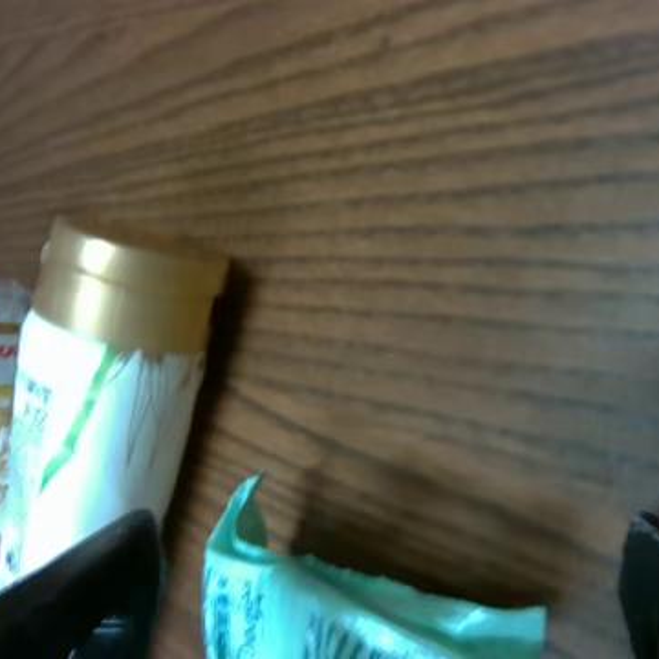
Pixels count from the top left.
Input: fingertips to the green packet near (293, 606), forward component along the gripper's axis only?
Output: About 1.1 cm.
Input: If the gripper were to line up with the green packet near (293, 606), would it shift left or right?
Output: Left.
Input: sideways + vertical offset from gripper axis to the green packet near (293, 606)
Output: 1.8 cm left / 2.7 cm down.
